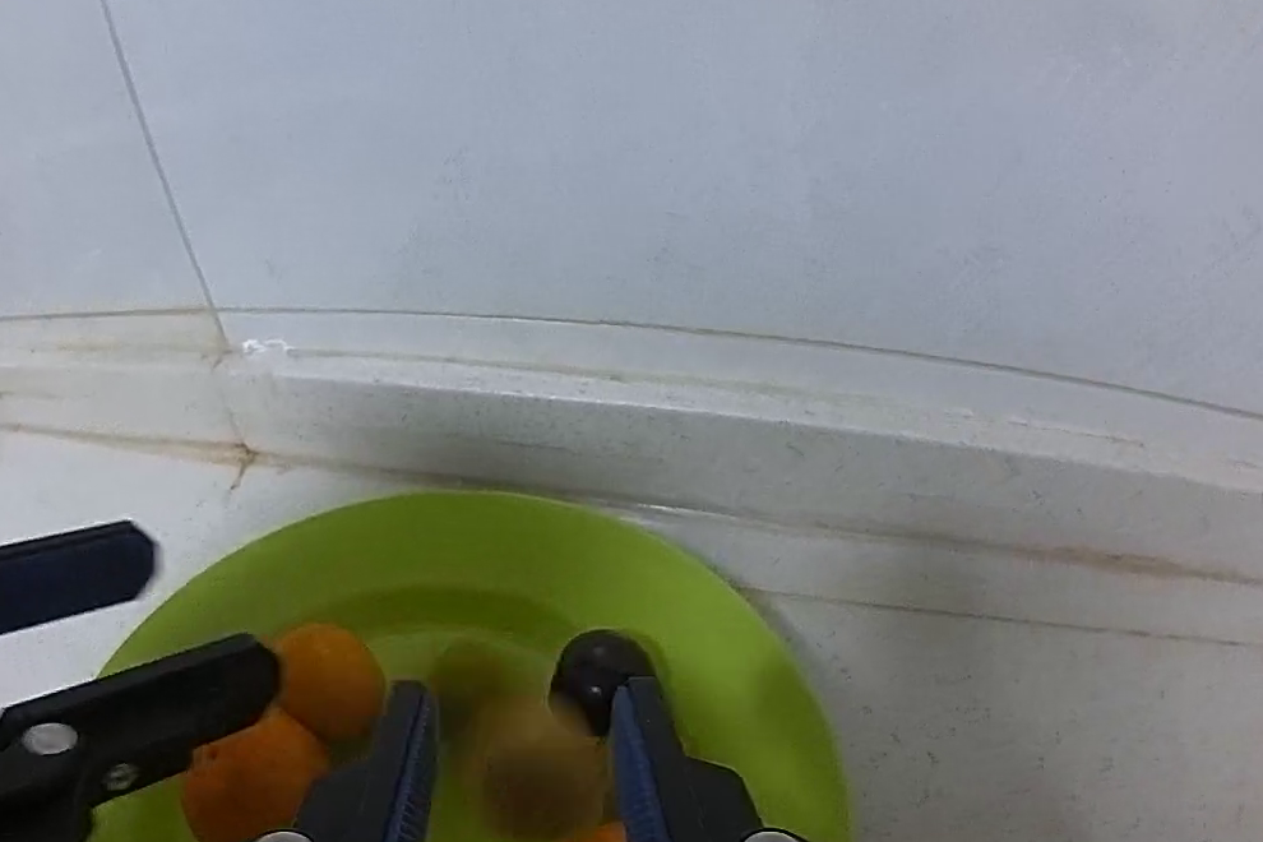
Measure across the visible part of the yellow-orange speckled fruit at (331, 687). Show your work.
Physical span ≈ 3.2 cm
Edges: (325, 622), (336, 742)
Span in the image = √((336 - 325)² + (742 - 622)²) = 121 px
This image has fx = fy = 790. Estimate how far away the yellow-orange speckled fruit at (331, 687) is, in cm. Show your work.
Distance from the camera = focal length · physical span / span in the image = 790 · 3.2 / 121 = 20.9 cm
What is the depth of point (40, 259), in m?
0.288
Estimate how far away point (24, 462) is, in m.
0.343
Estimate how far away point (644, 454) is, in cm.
25.3
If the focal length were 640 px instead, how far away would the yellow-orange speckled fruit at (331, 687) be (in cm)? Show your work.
Distance from the camera = focal length · physical span / span in the image = 640 · 3.2 / 121 = 16.9 cm
